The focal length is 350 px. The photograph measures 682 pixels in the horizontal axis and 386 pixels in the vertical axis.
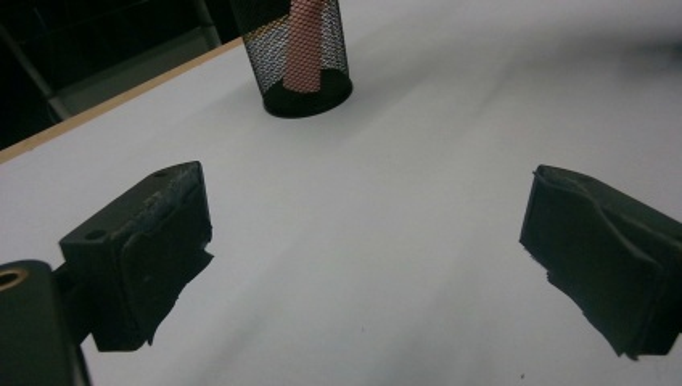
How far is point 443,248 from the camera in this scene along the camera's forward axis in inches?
6.79

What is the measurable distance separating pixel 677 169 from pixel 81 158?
1.415 ft

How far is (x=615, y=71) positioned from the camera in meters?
0.274

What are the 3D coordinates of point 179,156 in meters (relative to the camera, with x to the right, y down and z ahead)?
(-0.131, -0.029, 0.282)

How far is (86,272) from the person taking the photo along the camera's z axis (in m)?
0.064

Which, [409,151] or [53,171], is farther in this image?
[53,171]

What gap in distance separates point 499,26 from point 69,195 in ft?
1.445

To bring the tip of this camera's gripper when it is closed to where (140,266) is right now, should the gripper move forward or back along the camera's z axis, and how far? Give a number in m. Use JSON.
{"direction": "back", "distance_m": 0.042}

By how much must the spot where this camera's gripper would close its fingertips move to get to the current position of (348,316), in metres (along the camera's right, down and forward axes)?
(-0.007, 0.052, 0.042)

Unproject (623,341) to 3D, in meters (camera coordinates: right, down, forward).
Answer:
(0.052, 0.027, 0.064)

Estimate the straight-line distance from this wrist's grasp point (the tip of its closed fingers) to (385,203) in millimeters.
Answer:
93

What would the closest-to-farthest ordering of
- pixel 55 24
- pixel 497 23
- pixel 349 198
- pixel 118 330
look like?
pixel 118 330
pixel 349 198
pixel 497 23
pixel 55 24

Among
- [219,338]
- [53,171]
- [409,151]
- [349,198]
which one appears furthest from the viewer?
[53,171]

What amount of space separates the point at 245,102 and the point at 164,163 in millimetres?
102

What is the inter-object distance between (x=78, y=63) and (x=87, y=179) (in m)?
1.505

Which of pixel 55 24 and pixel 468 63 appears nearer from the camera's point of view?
pixel 468 63

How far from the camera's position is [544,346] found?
0.131 meters

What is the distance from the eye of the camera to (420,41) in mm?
383

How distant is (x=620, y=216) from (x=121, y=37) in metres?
1.871

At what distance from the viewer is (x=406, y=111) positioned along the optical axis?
0.907 ft

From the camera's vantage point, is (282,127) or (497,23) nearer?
(282,127)

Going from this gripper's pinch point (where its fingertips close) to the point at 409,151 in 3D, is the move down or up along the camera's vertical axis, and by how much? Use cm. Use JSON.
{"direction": "up", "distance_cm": 3.0}

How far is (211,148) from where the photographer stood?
0.284 m

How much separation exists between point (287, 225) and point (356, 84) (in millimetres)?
179

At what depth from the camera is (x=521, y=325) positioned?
13.8cm

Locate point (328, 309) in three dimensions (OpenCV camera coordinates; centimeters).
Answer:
(-0.6, 5.3, 15.8)

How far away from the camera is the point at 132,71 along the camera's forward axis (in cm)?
155.5
